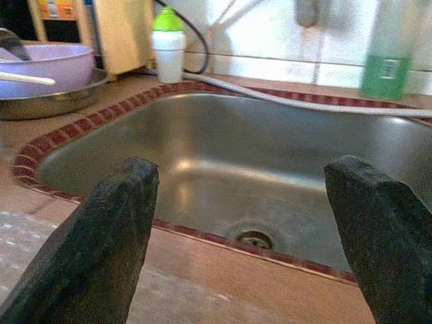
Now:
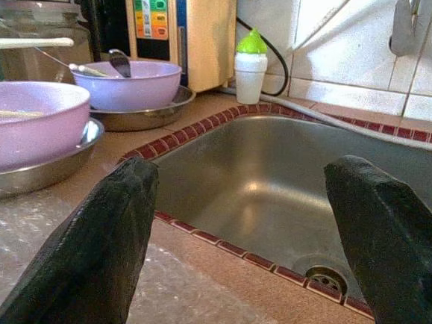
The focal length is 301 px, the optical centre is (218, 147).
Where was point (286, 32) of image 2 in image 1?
[203, 8]
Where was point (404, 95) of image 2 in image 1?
[313, 65]
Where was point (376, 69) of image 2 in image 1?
[288, 41]
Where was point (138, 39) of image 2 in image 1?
[44, 21]
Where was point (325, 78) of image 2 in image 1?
[244, 52]
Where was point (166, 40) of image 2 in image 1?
[74, 21]
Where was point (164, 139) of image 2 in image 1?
[78, 124]
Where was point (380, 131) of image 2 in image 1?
[294, 98]
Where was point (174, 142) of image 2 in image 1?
[90, 126]
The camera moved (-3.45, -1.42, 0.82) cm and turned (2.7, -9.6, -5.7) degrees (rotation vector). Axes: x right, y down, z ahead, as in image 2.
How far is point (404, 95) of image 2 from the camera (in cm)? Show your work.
Same point in image 1: (313, 65)
Lens distortion: small
Without the rotation = (313, 65) rotated by (-2.7, 9.6, 5.7) degrees = (378, 88)
Parallax in x = 378 − 404 = -26 px
Pixels from centre = 378 − 218 = 160 px
Depth = (focal length × move right − pixels from centre × move ahead) / parallax = (301 × (-3.45) − 160 × 0.82) / (-26) = (-1038.45 − 131.2) / (-26) = -1169.65 / (-26) = 45.0 cm
